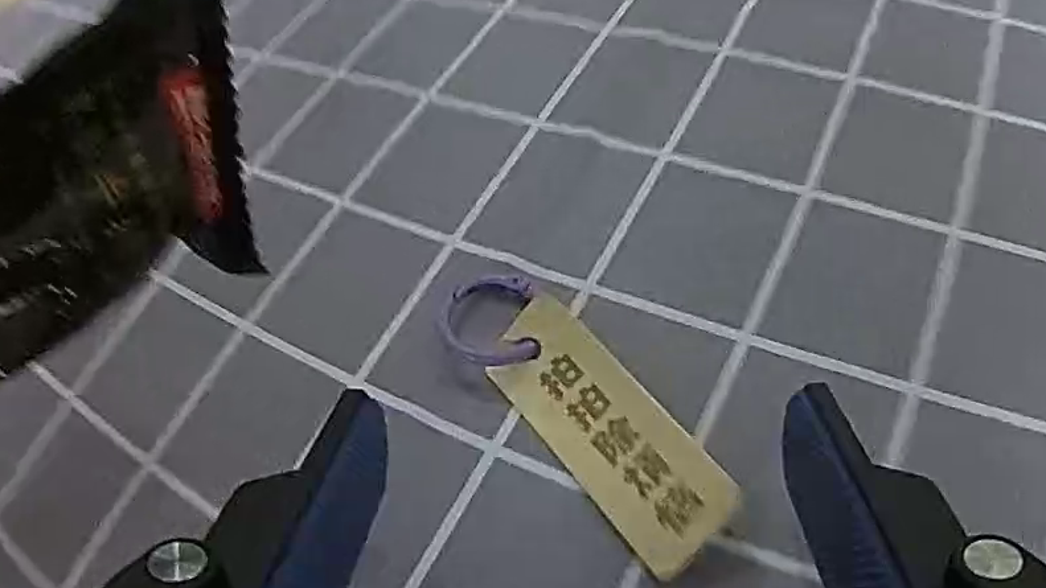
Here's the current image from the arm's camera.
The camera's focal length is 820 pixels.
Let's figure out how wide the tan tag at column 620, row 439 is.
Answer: 2.0 cm
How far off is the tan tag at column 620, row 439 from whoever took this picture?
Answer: 13.5 cm
